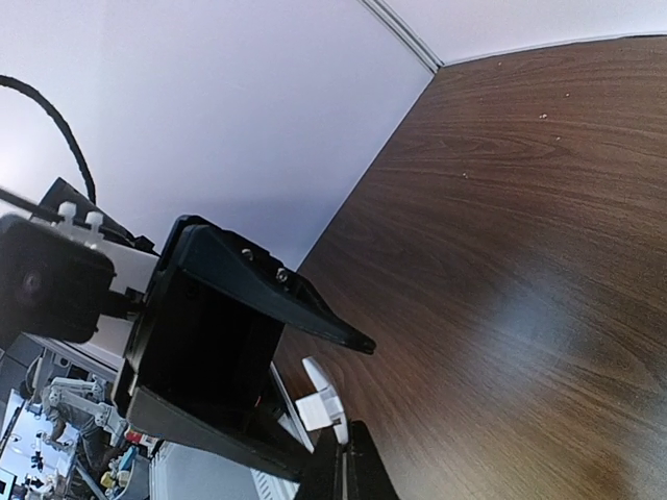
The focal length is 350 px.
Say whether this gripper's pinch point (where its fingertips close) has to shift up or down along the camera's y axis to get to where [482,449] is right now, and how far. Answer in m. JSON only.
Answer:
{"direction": "down", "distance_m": 0.118}

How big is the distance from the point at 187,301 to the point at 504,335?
0.915 feet

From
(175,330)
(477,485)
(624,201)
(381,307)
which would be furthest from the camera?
(381,307)

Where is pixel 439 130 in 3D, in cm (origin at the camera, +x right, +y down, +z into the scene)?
(17.6, -20.5, 58.0)

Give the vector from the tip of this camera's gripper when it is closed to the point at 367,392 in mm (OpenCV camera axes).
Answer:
(32, 115, 299)

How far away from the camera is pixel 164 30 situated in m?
0.531

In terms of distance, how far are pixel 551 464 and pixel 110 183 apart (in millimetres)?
757

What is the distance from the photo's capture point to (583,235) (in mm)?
282

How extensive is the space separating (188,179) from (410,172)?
41.1 cm

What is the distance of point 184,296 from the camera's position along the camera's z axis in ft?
0.444

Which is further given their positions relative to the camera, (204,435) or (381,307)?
(381,307)

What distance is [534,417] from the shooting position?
234 millimetres

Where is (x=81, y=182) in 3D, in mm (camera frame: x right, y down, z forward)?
(-489, -124, 543)

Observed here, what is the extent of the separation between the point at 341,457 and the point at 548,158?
0.407m

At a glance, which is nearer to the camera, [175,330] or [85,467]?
[175,330]

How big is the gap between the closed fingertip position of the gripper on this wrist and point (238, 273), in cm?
6.5

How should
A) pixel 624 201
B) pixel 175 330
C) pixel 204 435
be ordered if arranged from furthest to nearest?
pixel 624 201
pixel 175 330
pixel 204 435

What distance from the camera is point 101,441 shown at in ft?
7.896

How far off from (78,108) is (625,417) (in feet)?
2.842

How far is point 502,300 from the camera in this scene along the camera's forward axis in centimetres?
32.2

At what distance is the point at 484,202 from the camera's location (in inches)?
16.23

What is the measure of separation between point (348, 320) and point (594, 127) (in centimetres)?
41.2

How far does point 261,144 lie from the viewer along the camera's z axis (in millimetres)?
662

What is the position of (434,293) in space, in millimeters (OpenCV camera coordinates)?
(110, 53, 399)

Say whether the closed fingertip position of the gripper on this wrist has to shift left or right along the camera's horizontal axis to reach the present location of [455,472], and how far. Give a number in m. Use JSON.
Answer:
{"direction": "right", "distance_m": 0.101}

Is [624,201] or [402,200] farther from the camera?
[402,200]

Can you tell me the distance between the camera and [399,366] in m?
0.378
